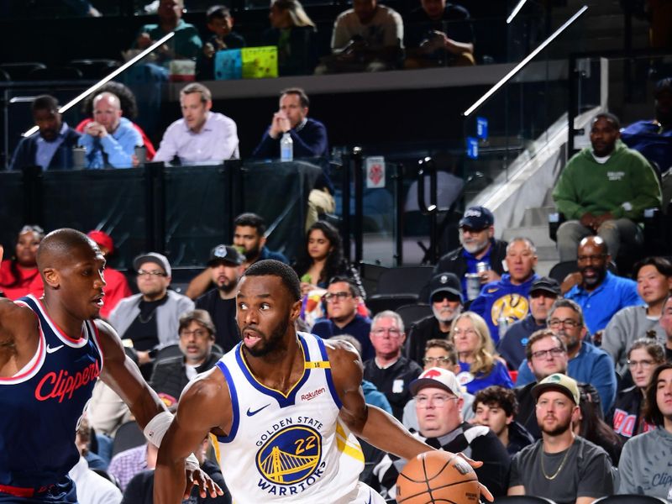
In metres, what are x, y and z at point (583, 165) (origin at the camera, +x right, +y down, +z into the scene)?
(2.27, -0.80, 12.17)

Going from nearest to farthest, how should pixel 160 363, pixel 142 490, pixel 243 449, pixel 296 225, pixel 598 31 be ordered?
pixel 243 449, pixel 142 490, pixel 160 363, pixel 296 225, pixel 598 31

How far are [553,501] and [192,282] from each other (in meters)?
4.57

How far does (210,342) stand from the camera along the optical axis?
9.72m

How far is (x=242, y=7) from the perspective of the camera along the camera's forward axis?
18.8 meters

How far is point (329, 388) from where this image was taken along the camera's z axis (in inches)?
217

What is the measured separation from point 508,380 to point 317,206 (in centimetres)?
354

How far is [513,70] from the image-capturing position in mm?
14086

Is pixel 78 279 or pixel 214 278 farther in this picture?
pixel 214 278

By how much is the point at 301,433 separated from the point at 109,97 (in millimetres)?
8519

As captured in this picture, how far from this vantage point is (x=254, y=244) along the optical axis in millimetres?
11398

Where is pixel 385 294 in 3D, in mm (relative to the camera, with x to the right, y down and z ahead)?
(459, 389, 12156)

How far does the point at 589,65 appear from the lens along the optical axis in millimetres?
13867

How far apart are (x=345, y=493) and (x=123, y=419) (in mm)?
4730

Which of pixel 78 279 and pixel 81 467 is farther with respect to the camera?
pixel 81 467

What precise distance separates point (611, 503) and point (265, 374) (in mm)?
2731

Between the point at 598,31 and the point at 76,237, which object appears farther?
the point at 598,31

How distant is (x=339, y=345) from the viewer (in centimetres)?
564

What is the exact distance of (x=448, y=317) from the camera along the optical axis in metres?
10.1

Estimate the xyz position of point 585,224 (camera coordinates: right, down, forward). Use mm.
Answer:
(2238, -245, 11906)

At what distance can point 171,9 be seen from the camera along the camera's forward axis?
16.9 metres

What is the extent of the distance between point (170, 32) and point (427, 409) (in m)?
9.69

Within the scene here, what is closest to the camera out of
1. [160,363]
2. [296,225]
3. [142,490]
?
[142,490]
